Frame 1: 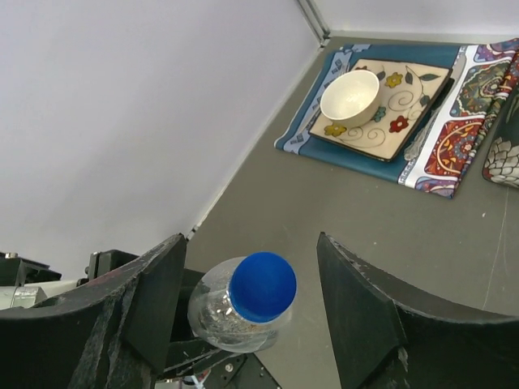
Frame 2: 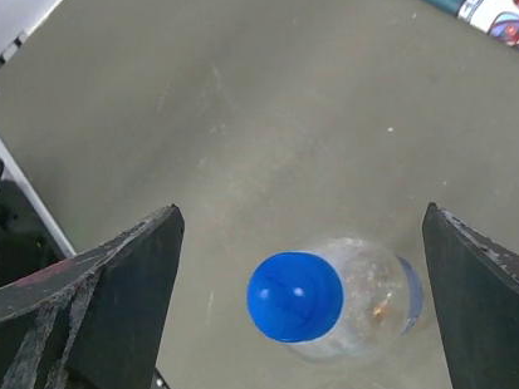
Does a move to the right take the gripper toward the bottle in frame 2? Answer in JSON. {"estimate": true}
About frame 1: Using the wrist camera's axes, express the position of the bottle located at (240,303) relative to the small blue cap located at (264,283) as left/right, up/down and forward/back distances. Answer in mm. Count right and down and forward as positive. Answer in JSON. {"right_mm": -10, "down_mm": 8, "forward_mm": -3}
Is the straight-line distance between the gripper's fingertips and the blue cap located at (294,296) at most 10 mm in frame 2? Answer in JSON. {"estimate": false}
